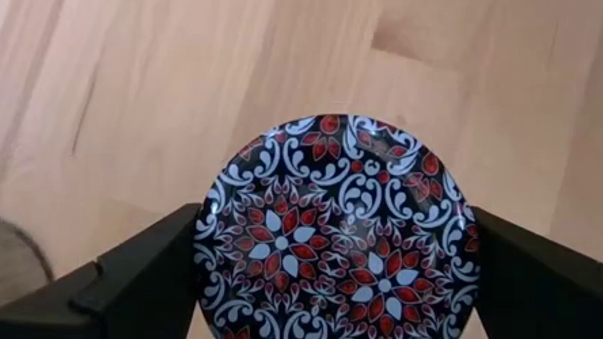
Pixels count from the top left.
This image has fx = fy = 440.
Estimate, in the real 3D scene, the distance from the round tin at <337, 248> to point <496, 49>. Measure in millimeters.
They're about 144 millimeters apart.

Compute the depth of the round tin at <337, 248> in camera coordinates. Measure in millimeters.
The depth is 92 millimeters.

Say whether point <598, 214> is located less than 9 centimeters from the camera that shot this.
No.

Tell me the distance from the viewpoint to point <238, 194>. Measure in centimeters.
Depth: 9.3 centimeters.

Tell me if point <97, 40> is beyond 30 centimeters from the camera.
No.

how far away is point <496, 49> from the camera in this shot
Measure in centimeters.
19.1 centimeters.

